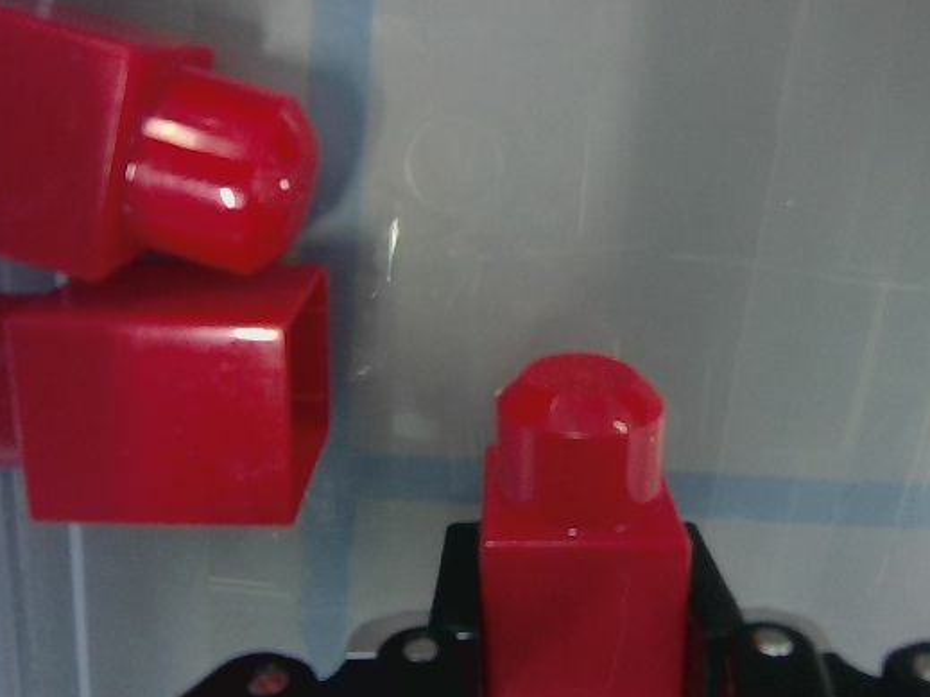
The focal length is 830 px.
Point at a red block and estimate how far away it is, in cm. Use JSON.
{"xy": [586, 550], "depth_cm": 12.2}
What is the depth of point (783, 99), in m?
0.14
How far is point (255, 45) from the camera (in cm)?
13.6
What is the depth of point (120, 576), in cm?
16.0
